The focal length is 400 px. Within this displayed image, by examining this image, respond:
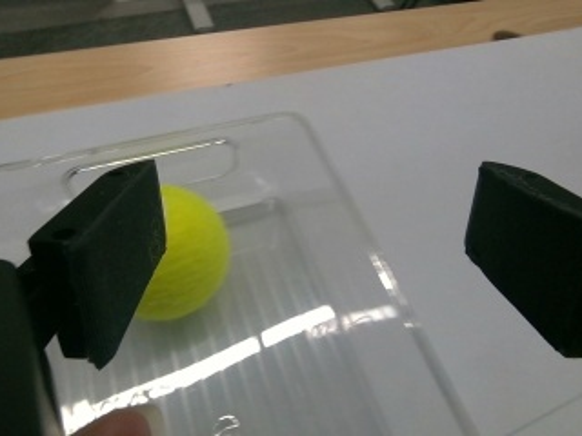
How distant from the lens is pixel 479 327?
0.776ft

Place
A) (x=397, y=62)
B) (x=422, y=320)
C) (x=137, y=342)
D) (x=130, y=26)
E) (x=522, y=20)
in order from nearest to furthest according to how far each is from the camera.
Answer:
(x=137, y=342) < (x=422, y=320) < (x=397, y=62) < (x=522, y=20) < (x=130, y=26)

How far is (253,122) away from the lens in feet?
0.667

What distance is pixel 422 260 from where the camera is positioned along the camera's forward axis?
0.257 meters

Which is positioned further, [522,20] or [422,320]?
[522,20]

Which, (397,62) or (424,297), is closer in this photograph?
(424,297)

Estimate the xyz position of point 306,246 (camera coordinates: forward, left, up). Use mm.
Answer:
(251, -10, -18)

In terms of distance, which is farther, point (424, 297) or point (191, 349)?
point (424, 297)

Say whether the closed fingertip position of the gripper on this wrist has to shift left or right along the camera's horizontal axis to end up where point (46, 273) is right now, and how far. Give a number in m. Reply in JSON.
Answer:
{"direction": "left", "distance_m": 0.048}

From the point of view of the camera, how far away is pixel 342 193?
27.8 centimetres

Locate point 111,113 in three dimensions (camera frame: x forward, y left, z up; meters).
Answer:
(0.296, 0.135, 0.079)

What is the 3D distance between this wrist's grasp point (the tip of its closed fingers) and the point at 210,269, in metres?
0.094

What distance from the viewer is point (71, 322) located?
7.3cm

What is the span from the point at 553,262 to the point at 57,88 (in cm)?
37.6

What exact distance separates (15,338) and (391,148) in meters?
0.291

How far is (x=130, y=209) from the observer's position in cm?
8.6

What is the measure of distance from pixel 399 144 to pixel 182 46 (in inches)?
9.09

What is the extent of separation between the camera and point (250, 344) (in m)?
0.213

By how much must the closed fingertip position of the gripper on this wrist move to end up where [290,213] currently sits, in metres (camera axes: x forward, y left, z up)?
(0.156, 0.005, -0.002)

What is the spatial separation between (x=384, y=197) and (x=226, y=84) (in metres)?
0.183

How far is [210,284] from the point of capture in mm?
188

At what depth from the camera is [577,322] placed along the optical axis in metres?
0.075

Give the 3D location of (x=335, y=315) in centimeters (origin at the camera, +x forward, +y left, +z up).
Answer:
(22.8, -2.6, -5.6)

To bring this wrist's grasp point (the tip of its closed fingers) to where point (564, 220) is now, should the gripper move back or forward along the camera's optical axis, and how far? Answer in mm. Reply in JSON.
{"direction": "back", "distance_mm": 33}

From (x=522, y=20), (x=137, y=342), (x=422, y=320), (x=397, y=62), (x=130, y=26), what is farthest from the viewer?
(x=130, y=26)

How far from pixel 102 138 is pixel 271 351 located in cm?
19.2

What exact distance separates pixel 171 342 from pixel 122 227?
143 millimetres
